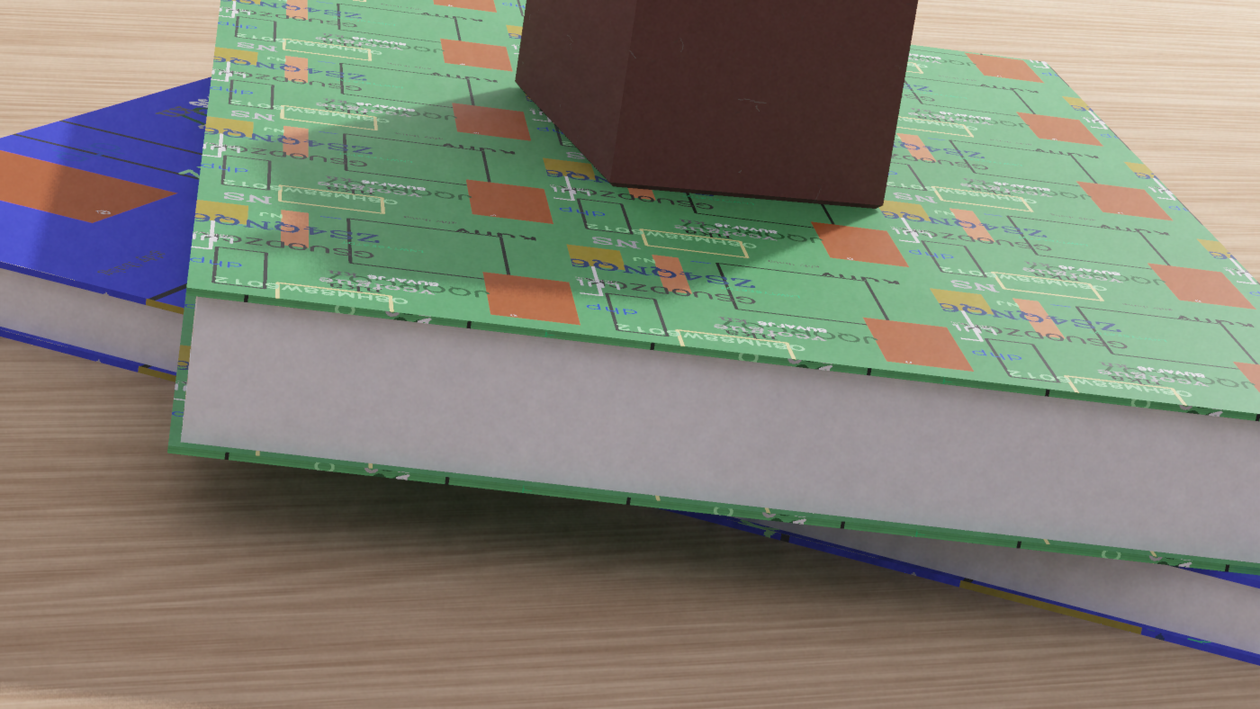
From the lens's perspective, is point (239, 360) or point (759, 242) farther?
point (759, 242)

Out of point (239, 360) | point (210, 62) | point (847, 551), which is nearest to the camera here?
point (239, 360)

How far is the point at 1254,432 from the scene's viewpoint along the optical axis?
46.1 cm

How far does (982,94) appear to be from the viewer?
0.64m

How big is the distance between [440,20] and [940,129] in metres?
0.09

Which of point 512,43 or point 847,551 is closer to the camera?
point 847,551

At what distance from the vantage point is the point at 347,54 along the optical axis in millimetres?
591

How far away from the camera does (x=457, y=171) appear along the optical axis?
1.713 ft

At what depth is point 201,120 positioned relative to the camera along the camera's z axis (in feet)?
2.05

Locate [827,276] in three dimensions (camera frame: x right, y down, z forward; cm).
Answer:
(2.7, -1.1, 49.4)

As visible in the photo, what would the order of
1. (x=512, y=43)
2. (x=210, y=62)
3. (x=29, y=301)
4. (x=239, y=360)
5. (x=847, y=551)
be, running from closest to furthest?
(x=239, y=360), (x=847, y=551), (x=29, y=301), (x=512, y=43), (x=210, y=62)

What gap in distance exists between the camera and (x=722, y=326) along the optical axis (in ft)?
1.51

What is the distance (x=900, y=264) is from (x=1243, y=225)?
0.23 meters

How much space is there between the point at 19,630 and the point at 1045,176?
225 mm

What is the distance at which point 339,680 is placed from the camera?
41.2 cm

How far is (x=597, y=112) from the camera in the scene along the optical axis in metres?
0.54

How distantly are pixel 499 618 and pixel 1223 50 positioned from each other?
525mm

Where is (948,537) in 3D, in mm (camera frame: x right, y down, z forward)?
(41, 24, 459)

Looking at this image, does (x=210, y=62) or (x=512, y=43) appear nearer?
(x=512, y=43)

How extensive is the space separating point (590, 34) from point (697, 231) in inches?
1.91

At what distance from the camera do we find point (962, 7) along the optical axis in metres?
0.93

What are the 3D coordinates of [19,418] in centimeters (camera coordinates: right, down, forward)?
(-8.4, 0.9, 48.7)

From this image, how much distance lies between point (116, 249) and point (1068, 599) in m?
0.16
